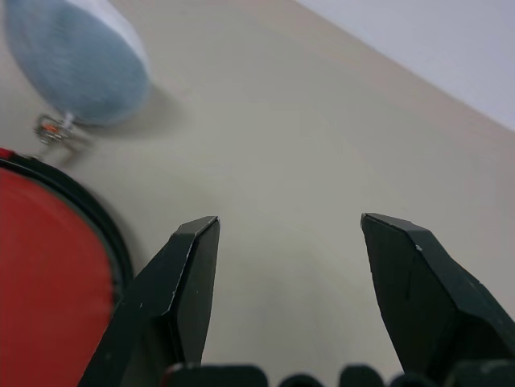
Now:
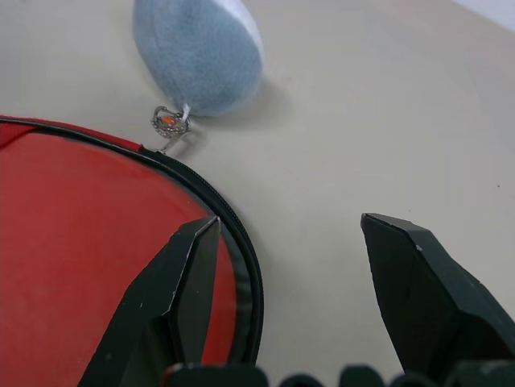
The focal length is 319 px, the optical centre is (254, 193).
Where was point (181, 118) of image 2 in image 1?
[63, 126]
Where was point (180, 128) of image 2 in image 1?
[63, 136]
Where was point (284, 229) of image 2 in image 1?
hidden
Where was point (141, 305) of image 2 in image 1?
on the gripper
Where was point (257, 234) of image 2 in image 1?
[145, 237]
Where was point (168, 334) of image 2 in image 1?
on the gripper
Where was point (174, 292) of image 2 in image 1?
on the gripper
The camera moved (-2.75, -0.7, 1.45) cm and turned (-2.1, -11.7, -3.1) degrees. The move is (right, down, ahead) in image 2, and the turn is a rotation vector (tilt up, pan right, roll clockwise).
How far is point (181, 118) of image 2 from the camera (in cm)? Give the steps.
Same point in image 1: (63, 126)
Lens distortion: small
Corrected for the turn = (63, 126) rotated by (2.1, 11.7, 3.1) degrees = (145, 113)
Disparity in x = 145 − 181 = -36 px
Pixels from centre = 145 − 254 = -109 px
Depth = (focal length × move right − pixels from centre × move ahead) ÷ disparity = (319 × (-2.75) − (-109) × 1.45) ÷ (-36) = (-877.25 − (-158.05)) ÷ (-36) = -719.2 ÷ (-36) = 20.0 cm
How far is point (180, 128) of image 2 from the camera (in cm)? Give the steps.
Same point in image 1: (63, 136)
Lens distortion: small
Corrected for the turn = (63, 136) rotated by (2.1, 11.7, 3.1) degrees = (145, 122)
Disparity in x = 145 − 180 = -35 px
Pixels from centre = 145 − 254 = -109 px
Depth = (focal length × move right − pixels from centre × move ahead) ÷ disparity = (319 × (-2.75) − (-109) × 1.45) ÷ (-35) = (-877.25 − (-158.05)) ÷ (-35) = -719.2 ÷ (-35) = 20.5 cm
